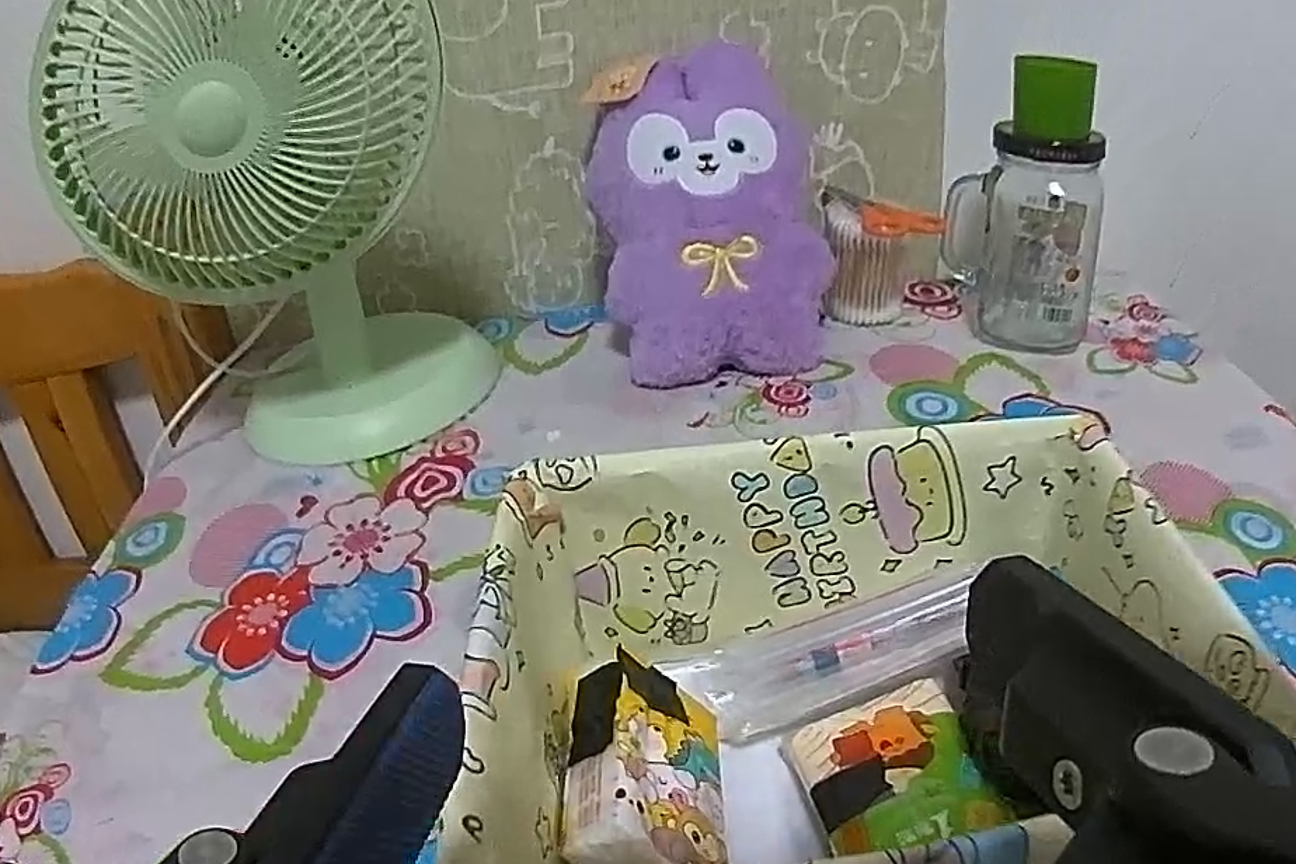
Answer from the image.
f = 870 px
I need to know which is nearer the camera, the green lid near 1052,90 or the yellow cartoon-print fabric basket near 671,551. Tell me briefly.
Looks like the yellow cartoon-print fabric basket.

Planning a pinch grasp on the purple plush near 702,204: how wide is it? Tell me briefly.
I'd say 12.6 cm.

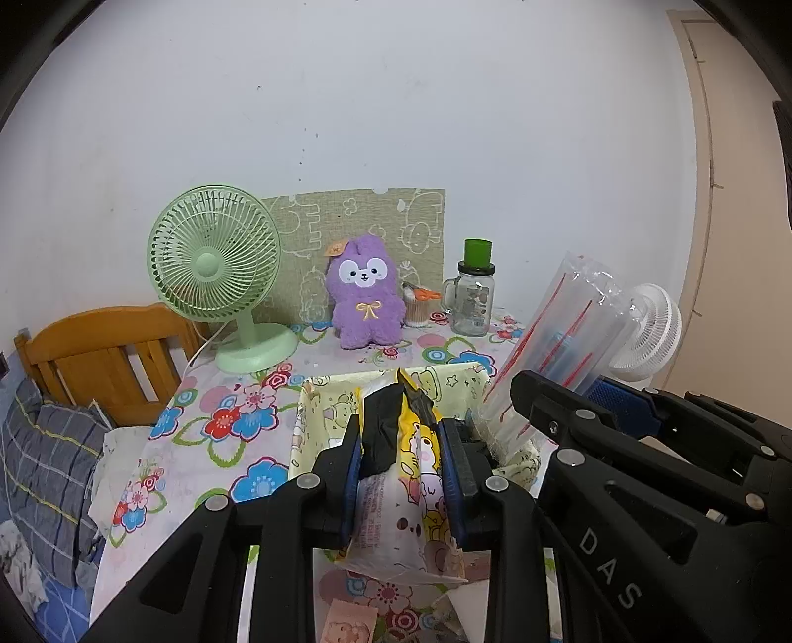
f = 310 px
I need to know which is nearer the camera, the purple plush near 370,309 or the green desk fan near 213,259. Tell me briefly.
Looks like the green desk fan.

